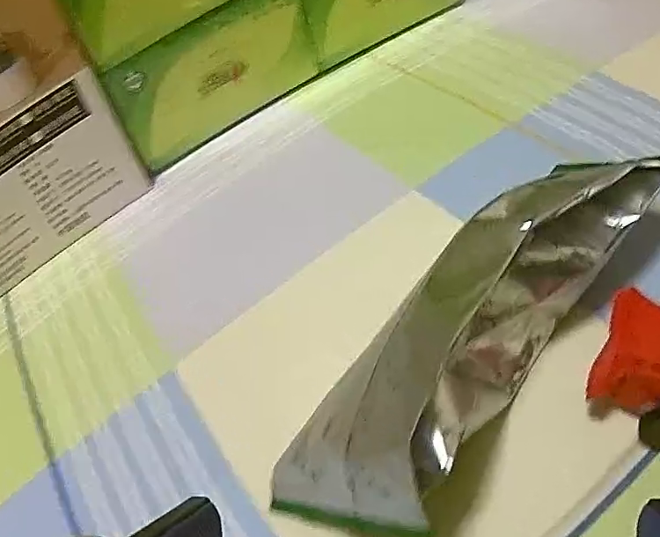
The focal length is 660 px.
(1) Measured from the camera, is the spot at [154, 351] farther than the spot at [7, 263]? Return a boolean.
Solution: false
(2) Is the spot at [505, 84] or the spot at [319, 476] the nearer one?
Solution: spot at [319, 476]
(3) the depth at the spot at [77, 172], in mm? A rough figure will do. Just the number.
Solution: 367
(4) Please report the distance between the lens and the spot at [89, 529]. Answer in mm. A rough figure will do. Just the number.
Solution: 241
(5) What is the depth value of the spot at [605, 144], in mm? A rough figure will do. Just the number.
Solution: 313
(6) Estimate, in the real 3D scene, the distance from the spot at [154, 351] to the spot at [605, 144]. Answer in mm. A rough figure will do. Just the number.
Solution: 246
